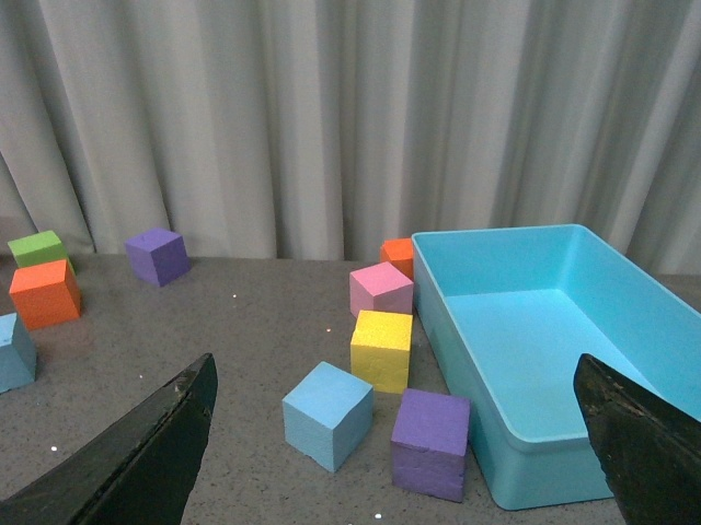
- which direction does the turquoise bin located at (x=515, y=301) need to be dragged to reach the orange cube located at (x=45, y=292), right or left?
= left
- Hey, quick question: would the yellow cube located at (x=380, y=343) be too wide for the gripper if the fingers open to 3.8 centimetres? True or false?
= true
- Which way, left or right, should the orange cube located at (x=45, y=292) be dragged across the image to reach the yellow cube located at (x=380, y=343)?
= right
